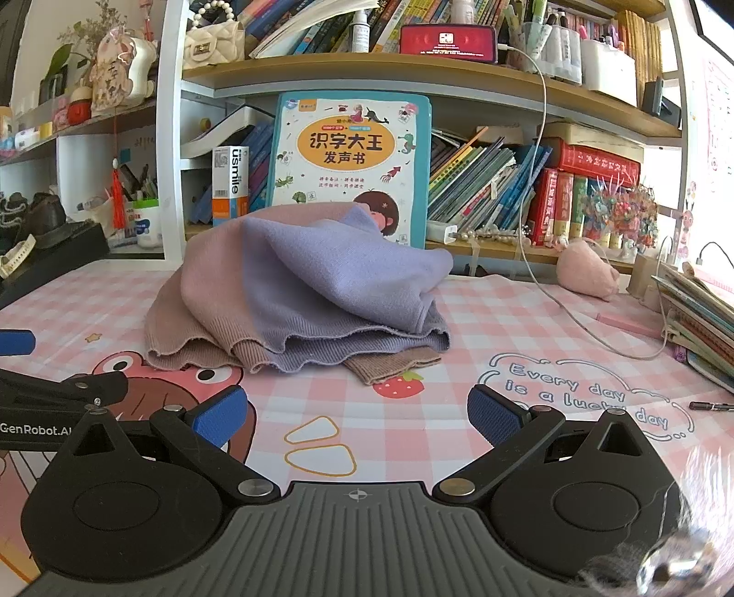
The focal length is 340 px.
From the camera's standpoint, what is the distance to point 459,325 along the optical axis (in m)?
0.339

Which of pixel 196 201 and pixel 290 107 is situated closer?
pixel 290 107

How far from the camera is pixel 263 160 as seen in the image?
1.791 feet

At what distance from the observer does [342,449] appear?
0.613ft

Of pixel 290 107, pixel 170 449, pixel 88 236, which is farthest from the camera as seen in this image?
pixel 88 236

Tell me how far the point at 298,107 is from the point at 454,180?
0.915 ft

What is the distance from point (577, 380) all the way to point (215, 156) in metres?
0.574

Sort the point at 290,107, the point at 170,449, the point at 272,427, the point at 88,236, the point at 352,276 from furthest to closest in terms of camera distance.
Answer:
the point at 88,236 → the point at 290,107 → the point at 352,276 → the point at 272,427 → the point at 170,449

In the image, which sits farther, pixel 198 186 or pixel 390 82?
pixel 198 186

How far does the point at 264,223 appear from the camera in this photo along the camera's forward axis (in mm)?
311

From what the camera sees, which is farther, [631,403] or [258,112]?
[258,112]

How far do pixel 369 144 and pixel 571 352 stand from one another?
1.282 feet

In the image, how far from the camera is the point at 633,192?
0.459 meters

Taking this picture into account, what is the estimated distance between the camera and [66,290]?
0.392 m

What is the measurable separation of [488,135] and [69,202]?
3.096ft

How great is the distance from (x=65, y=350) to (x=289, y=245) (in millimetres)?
257

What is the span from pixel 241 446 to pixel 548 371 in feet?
0.817

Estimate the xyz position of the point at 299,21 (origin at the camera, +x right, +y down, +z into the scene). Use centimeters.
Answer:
(-7.7, -39.8, 35.5)

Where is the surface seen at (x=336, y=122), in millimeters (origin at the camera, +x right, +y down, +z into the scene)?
(-27, -279, 471)

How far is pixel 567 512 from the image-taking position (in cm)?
4.1

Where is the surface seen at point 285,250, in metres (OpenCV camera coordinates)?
(-0.063, -0.050, 0.305)

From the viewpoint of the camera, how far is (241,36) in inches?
16.59

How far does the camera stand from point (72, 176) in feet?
1.950
